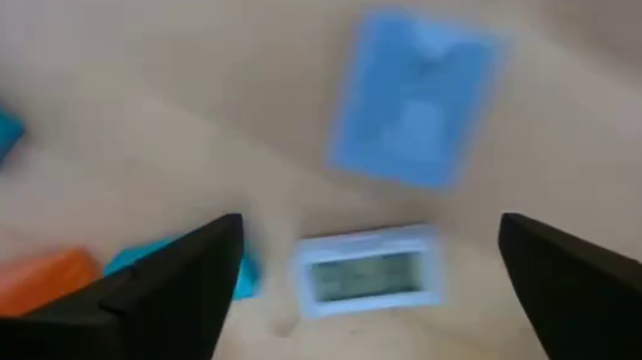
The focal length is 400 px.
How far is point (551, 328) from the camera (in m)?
0.086
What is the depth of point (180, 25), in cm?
14.9
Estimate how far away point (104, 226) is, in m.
0.186
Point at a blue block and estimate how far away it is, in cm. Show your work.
Location: (414, 96)
Edges: (393, 179), (434, 23)
Apparent span = √((434 − 393)² + (179 − 23)²) = 161 px
Real span ≈ 5.3 cm
Distance from the camera = focal length × real span ÷ apparent span = 400 × 5.3 ÷ 161 = 13.2 cm
